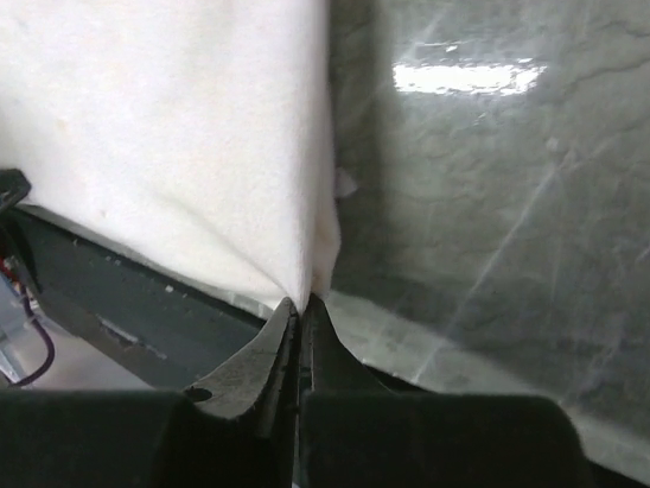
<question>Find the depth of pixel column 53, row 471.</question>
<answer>In this image, the depth of pixel column 53, row 471 is roughly 3.0 cm.</answer>
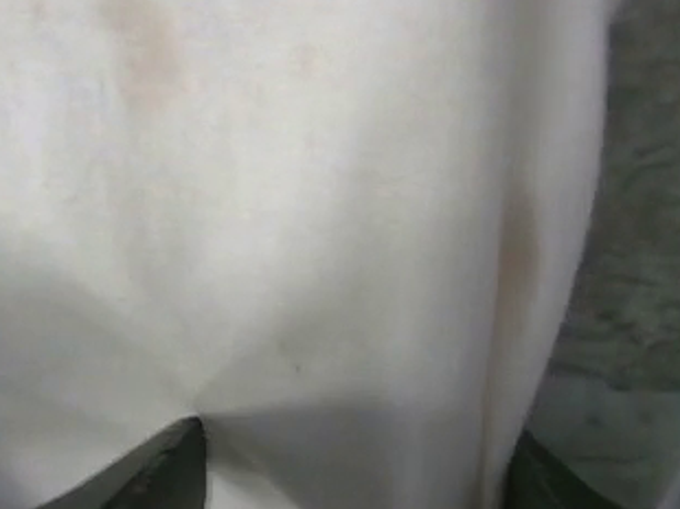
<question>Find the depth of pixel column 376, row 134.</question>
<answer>In this image, the depth of pixel column 376, row 134 is roughly 12.3 cm.</answer>
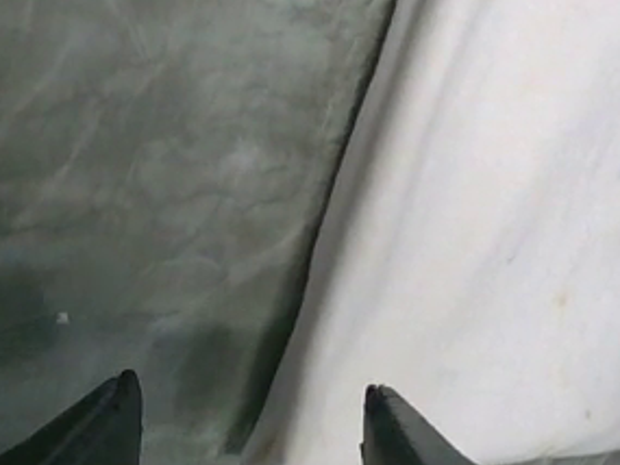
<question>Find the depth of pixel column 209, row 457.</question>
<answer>In this image, the depth of pixel column 209, row 457 is roughly 19.1 cm.</answer>
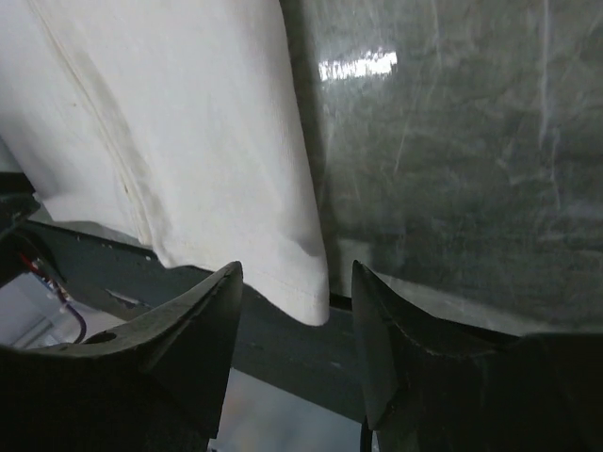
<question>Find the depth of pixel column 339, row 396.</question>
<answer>In this image, the depth of pixel column 339, row 396 is roughly 23.9 cm.</answer>
